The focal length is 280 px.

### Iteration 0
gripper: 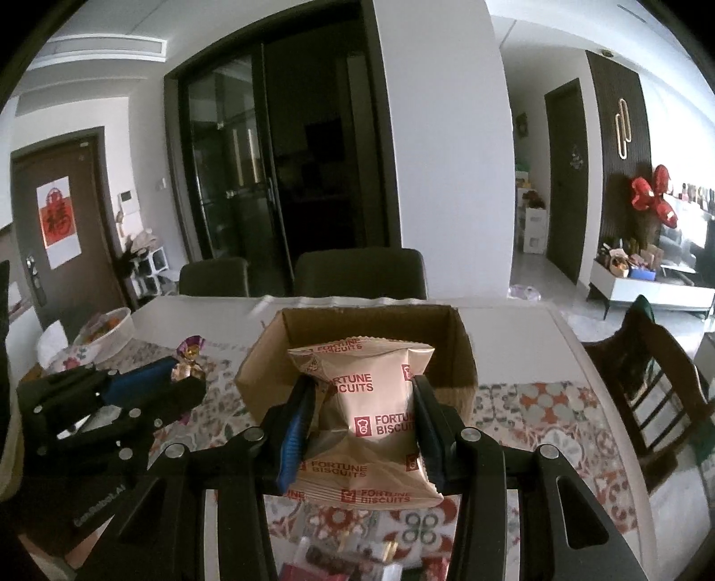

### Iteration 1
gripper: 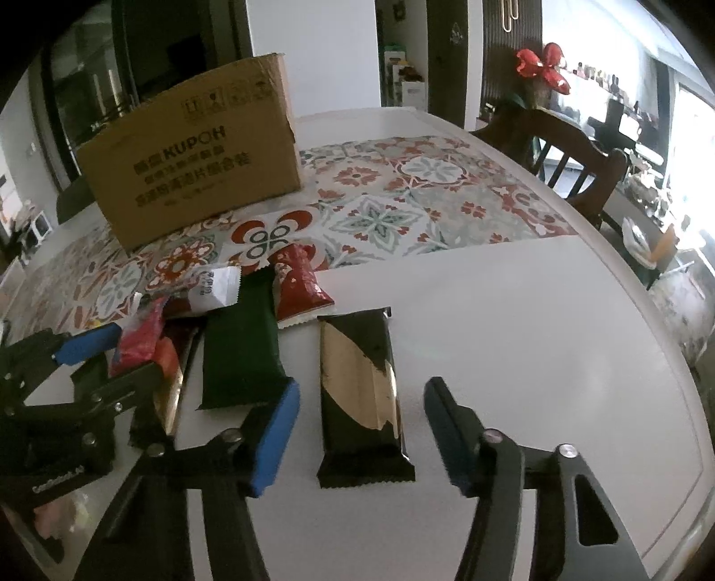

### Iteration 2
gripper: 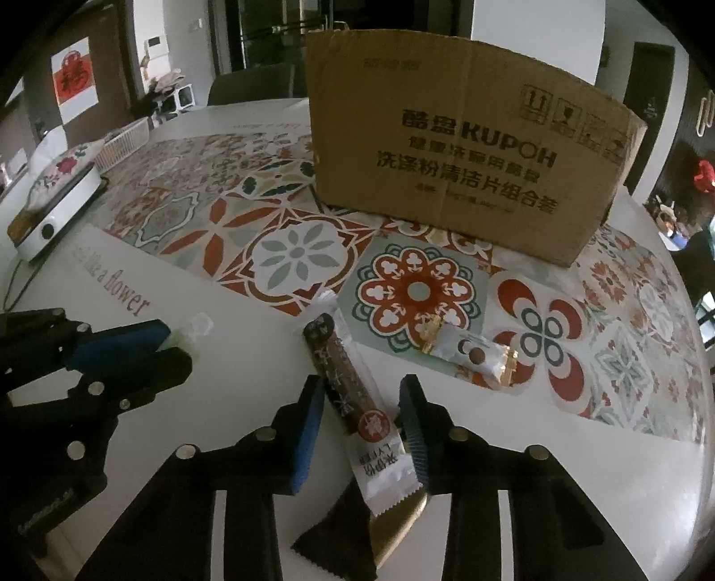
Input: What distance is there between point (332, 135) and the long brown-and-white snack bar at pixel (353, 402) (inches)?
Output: 6.8in
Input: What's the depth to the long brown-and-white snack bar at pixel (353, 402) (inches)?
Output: 4.4in
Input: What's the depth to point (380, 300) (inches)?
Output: 6.7in
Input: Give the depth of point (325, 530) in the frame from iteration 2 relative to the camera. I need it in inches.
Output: 3.6in
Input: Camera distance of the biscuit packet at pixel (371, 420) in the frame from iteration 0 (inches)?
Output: 3.7in
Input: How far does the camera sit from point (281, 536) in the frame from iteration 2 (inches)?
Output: 3.6in
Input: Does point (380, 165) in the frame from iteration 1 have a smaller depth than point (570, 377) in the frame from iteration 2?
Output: No
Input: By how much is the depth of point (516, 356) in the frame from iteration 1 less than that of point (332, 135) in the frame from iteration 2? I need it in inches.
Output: 1.2in
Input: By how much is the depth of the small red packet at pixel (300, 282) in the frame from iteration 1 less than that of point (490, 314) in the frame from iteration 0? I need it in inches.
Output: 16.5in
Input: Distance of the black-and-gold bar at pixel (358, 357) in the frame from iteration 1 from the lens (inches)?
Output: 5.1in
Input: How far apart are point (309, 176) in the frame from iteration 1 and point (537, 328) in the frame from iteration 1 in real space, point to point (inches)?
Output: 11.0in
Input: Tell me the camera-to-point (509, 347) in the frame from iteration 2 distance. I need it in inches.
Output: 5.7in
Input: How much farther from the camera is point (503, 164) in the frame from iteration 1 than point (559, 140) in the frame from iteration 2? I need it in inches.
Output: 7.5in
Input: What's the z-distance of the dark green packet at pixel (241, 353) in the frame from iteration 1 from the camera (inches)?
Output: 5.3in
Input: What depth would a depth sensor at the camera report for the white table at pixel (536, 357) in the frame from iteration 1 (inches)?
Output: 5.3in
